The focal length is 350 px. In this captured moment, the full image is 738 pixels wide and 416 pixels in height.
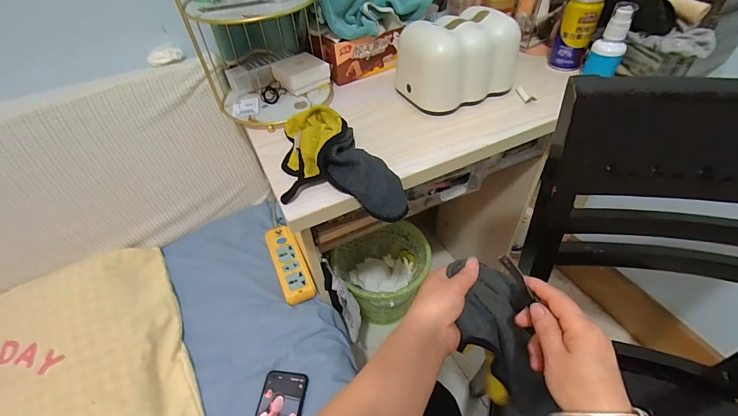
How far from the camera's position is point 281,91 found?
24.70 inches

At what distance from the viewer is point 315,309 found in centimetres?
65.7

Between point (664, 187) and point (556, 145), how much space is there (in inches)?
5.24

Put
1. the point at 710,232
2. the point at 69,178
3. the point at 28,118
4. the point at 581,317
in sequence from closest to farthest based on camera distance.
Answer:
the point at 581,317 → the point at 710,232 → the point at 28,118 → the point at 69,178

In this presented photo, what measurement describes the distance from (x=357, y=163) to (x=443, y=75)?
220 millimetres

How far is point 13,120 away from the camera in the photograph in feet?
1.826

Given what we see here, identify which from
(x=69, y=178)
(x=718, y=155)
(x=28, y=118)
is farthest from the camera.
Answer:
(x=69, y=178)

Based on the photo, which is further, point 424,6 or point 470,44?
point 424,6

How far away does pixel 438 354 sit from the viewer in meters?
0.341

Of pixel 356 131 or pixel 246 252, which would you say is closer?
pixel 356 131

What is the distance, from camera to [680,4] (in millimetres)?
539

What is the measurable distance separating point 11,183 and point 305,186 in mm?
597

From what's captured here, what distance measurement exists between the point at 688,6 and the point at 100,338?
1.086m

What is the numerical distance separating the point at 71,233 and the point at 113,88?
1.025ft

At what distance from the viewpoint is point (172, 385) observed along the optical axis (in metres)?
0.570

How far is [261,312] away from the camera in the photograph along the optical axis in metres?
0.651

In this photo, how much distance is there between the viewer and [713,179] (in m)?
0.365

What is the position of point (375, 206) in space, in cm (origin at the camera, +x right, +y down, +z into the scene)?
(0.8, -0.2, 44.0)

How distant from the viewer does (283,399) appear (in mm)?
557

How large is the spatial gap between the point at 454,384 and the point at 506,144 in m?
0.750

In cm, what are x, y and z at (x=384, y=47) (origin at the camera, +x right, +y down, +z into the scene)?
(3.1, -30.7, 66.3)

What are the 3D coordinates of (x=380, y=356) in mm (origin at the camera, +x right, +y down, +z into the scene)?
(11, 139, 325)

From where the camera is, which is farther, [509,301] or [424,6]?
[424,6]
